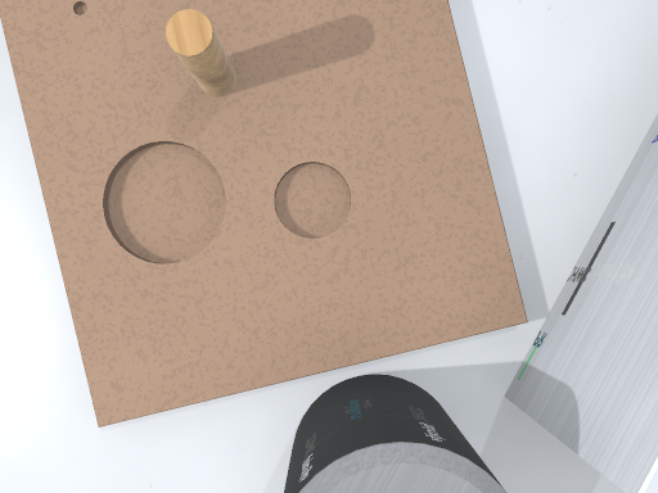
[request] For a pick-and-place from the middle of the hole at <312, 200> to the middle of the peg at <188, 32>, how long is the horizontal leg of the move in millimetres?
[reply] ~60 millimeters
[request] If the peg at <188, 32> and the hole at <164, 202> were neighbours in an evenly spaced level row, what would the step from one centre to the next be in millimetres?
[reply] ~52 millimeters
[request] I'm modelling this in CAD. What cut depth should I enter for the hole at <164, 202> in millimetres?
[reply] ~8 millimeters
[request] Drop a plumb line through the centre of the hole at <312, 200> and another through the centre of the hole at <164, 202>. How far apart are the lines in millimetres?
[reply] ~57 millimeters
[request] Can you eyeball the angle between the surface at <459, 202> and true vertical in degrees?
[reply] ~90°
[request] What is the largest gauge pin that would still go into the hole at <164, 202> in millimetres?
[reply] ~48 millimeters
